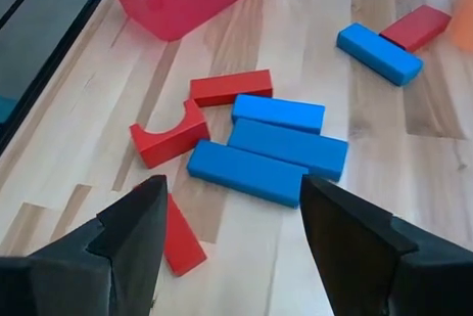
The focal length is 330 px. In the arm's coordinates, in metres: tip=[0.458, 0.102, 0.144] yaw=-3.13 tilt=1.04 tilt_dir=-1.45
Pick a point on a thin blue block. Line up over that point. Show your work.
Thin blue block: at (315, 151)
Where the gripper would land: (258, 293)
Offset right in the image ≈ 0.053 m
Offset up in the image ≈ 0.093 m
Image right, in the arm's axes = (cos(yaw), sin(yaw)) = (cos(-3.13), sin(-3.13)) = (-1.000, -0.012)
Image up, in the arm's axes = (-sin(yaw), cos(yaw)) = (0.012, -1.000)
Move = offset right × image right + offset up × image up = 0.053 × (-1.000, -0.012) + 0.093 × (0.012, -1.000) = (-0.052, -0.094) m
Target = tip + move = (0.458, 0.102) + (-0.052, -0.094) = (0.406, 0.008) m
Distance to move = √((-0.052)² + (-0.094)²) = 0.107 m
Lined up already (within 0.02 m)? 0.107 ≥ 0.02, so no
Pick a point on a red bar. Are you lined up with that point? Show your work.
Red bar: at (215, 91)
Where the gripper would land: (258, 293)
Offset right in the image ≈ -0.021 m
Offset up in the image ≈ 0.167 m
Image right, in the arm's axes = (cos(yaw), sin(yaw)) = (cos(-3.13), sin(-3.13)) = (-1.000, -0.012)
Image up, in the arm's axes = (-sin(yaw), cos(yaw)) = (0.012, -1.000)
Move = offset right × image right + offset up × image up = -0.021 × (-1.000, -0.012) + 0.167 × (0.012, -1.000) = (0.023, -0.167) m
Target = tip + move = (0.458, 0.102) + (0.023, -0.167) = (0.481, -0.065) m
Distance to move = √(0.023² + (-0.167)²) = 0.169 m
Lined up (within 0.02 m)? 0.169 ≥ 0.02, so no
